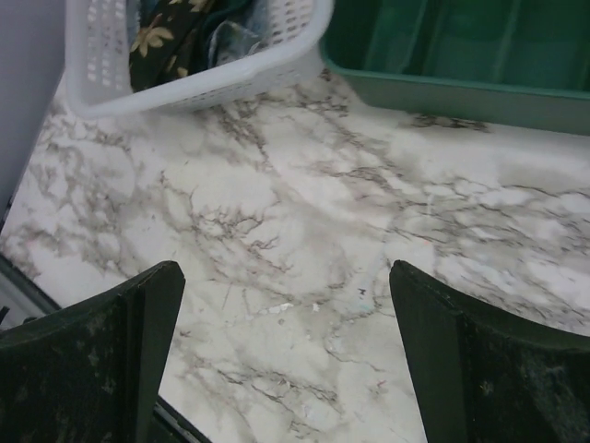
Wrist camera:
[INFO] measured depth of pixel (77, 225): 471 mm
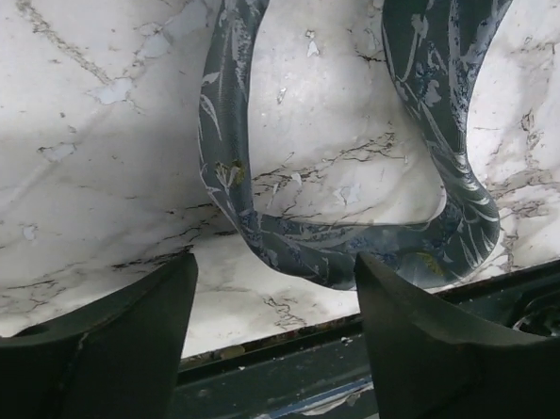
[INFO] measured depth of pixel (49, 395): 60 mm
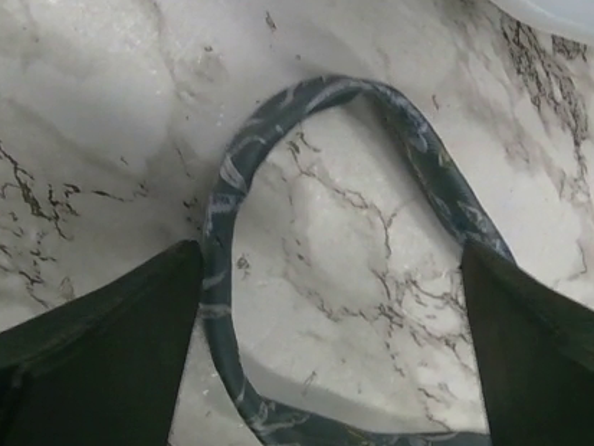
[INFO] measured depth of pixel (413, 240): 219 mm
